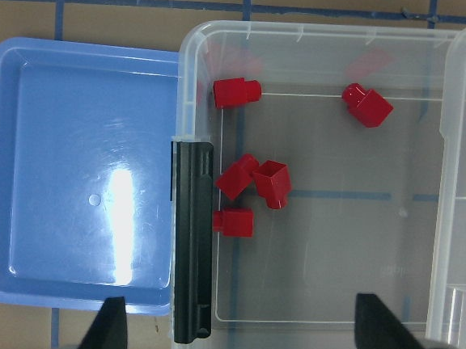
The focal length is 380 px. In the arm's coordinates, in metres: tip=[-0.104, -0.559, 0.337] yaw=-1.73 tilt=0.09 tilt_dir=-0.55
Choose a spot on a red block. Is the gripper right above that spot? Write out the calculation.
Red block: at (367, 106)
Going straight down, the gripper lands at: (212, 205)
Error right in the picture ≈ 0.191 m
Error up in the picture ≈ 0.121 m
Picture right, in the arm's axes = (cos(yaw), sin(yaw)) = (cos(-1.73), sin(-1.73)) = (-0.159, -0.987)
Picture up, in the arm's axes = (-sin(yaw), cos(yaw)) = (0.987, -0.159)
Move = error right × picture right + error up × picture up = 0.191 × (-0.159, -0.987) + 0.121 × (0.987, -0.159) = (0.089, -0.208) m
Goal = tip + move = (-0.104, -0.559) + (0.089, -0.208) = (-0.015, -0.767) m
Distance to move = √(0.089² + (-0.208)²) = 0.226 m
Lined up (within 0.02 m)? 0.226 ≥ 0.02, so no
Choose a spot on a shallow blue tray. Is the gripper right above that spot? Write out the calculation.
Shallow blue tray: at (76, 209)
Going straight down, the gripper lands at: (212, 205)
Error right in the picture ≈ -0.179 m
Error up in the picture ≈ -0.002 m
Picture right, in the arm's axes = (cos(yaw), sin(yaw)) = (cos(-1.73), sin(-1.73)) = (-0.159, -0.987)
Picture up, in the arm's axes = (-sin(yaw), cos(yaw)) = (0.987, -0.159)
Move = error right × picture right + error up × picture up = -0.179 × (-0.159, -0.987) + (-0.002) × (0.987, -0.159) = (0.026, 0.177) m
Goal = tip + move = (-0.104, -0.559) + (0.026, 0.177) = (-0.078, -0.382) m
Distance to move = √(0.026² + 0.177²) = 0.179 m
Lined up (within 0.02 m)? 0.179 ≥ 0.02, so no
